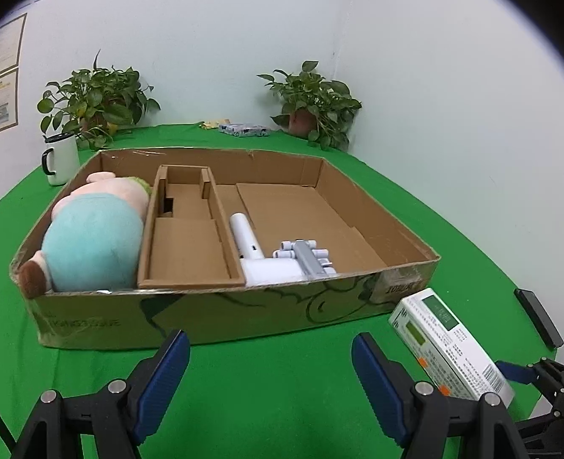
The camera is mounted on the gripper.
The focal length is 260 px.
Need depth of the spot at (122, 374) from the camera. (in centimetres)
The depth is 15.6 centimetres.
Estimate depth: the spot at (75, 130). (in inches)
Somewhere near 24.5 inches.
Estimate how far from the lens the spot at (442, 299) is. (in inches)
The spot at (442, 299) sits about 13.0 inches away.
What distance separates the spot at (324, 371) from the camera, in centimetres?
It's about 20.4 centimetres away.
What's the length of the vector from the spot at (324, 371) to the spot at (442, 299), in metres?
Looks like 0.244 metres.
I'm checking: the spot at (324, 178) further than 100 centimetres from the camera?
no
